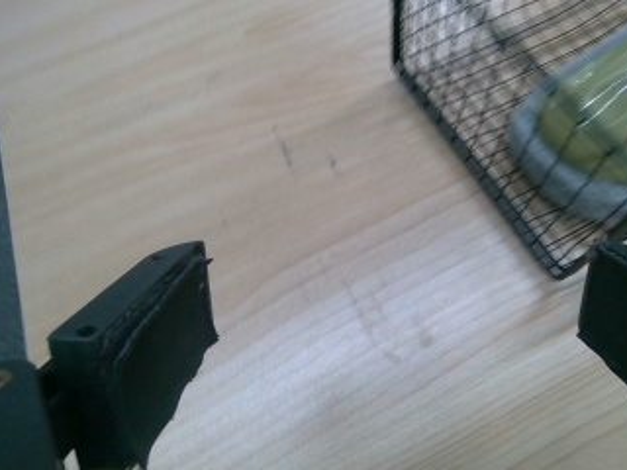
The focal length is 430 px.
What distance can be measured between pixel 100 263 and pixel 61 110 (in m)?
0.115

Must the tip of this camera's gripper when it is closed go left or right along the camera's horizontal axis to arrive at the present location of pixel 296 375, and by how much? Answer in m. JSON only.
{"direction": "left", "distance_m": 0.026}

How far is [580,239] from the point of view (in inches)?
7.19

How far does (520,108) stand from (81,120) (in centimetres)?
24.6

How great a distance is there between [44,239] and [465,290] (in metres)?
0.212

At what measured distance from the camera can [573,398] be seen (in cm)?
15.8

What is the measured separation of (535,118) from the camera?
18.4cm

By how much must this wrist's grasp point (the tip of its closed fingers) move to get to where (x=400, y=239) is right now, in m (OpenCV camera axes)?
(0.022, -0.005, 0.087)

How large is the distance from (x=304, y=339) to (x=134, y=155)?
144 millimetres

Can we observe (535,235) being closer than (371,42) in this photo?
Yes

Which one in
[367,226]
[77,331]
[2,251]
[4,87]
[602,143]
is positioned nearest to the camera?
[77,331]

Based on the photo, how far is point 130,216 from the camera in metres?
0.228

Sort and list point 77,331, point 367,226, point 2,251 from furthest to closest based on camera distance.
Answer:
point 2,251
point 367,226
point 77,331

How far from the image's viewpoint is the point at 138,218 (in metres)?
0.226

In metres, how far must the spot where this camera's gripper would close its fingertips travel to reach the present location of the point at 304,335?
0.087

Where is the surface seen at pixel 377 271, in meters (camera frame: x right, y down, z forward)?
(0.030, 0.017, 0.195)

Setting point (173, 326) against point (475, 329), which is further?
point (475, 329)

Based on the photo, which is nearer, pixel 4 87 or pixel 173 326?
pixel 173 326

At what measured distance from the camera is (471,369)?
170 millimetres

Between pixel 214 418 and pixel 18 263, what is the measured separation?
0.133 m

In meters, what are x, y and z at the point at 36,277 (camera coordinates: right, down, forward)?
(-0.136, 0.021, 0.221)

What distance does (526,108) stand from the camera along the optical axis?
188mm

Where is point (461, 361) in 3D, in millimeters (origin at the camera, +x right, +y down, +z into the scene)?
(62, 53, 172)

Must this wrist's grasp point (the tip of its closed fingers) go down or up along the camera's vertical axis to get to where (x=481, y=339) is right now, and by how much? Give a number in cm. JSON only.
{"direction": "down", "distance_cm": 3.7}

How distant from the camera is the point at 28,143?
26.4cm

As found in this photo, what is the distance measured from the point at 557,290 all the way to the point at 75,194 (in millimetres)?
247

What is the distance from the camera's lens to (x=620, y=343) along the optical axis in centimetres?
8.0
